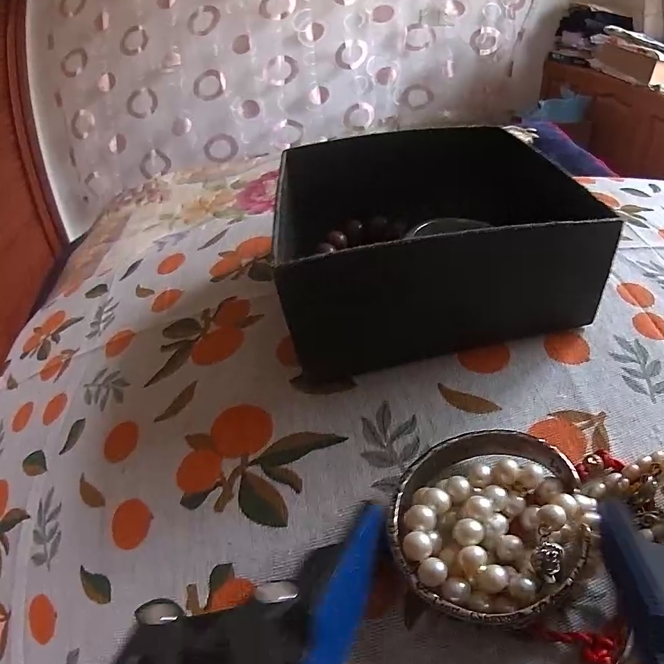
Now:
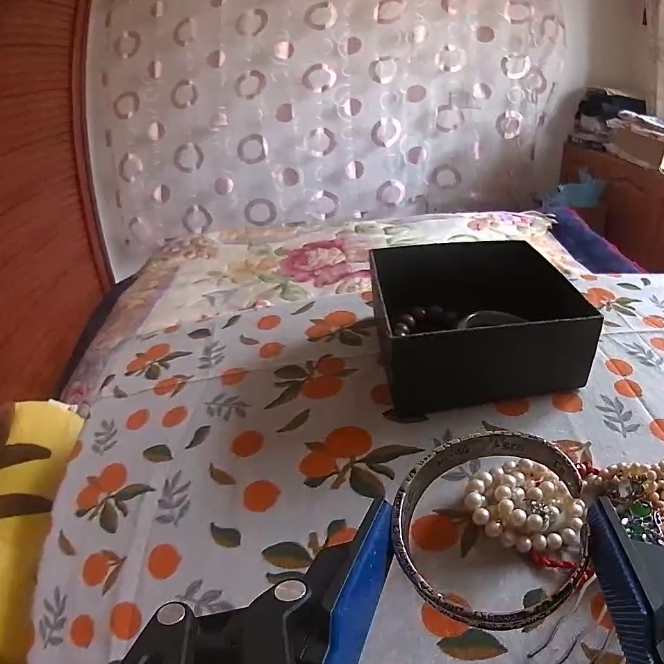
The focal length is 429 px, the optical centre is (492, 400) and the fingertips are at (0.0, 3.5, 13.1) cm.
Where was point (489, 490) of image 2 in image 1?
[444, 520]
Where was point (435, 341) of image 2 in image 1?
[357, 260]
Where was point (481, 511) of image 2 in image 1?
[432, 562]
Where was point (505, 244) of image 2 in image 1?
[471, 130]
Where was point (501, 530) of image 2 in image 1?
[468, 592]
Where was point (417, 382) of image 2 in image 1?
[332, 327]
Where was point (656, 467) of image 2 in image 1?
out of view
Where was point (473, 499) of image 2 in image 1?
[416, 543]
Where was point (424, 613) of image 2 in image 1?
out of view
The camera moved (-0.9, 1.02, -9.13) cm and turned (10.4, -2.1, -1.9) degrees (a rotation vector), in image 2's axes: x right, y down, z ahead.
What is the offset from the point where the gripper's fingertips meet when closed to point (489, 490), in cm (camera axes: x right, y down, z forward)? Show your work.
In image 1: (444, 520)
Lens distortion: small
Corrected for the turn = (444, 520) rotated by (-10.4, 2.1, 1.9) degrees = (451, 607)
Parallax in y = 607 − 490 = 117 px
Pixels from centre = 607 − 400 = 207 px
Depth = (focal length × move down − pixels from centre × move ahead) / parallax = (429 × 1.02 − 207 × (-9.13)) / 117 = (437.58 − (-1889.91)) / 117 = 2327.49 / 117 = 19.9 cm
Right of the camera = (x − centre x) × depth / focal length = (489 − 492) × 19.9 / 429 = -0.1 cm
Down from the camera = (y − centre y) × depth / focal length = (490 − 400) × 19.9 / 429 = 4.2 cm
From the fingertips = (right, down, depth) − fingertips = (-0.1, 4.2, 19.9) − (0.0, 3.5, 13.1) = (-0.1, 0.7, 6.8) cm
If I closed now, would that point be between the fingertips? no
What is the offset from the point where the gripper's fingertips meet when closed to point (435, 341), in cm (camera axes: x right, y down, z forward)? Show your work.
In image 1: (357, 260)
Lens distortion: too large to triangulate
Estimated depth ≈ 22.0 cm
Right of the camera = (x − centre x) × depth / focal length = (435 − 492) × 22.0 / 429 = -2.9 cm
Down from the camera = (y − centre y) × depth / focal length = (341 − 400) × 22.0 / 429 = -3.0 cm
From the fingertips = (right, down, depth) − fingertips = (-2.9, -3.0, 22.0) − (0.0, 3.5, 13.1) = (-2.9, -6.5, 8.9) cm
If I closed now, would that point be between the fingertips? no
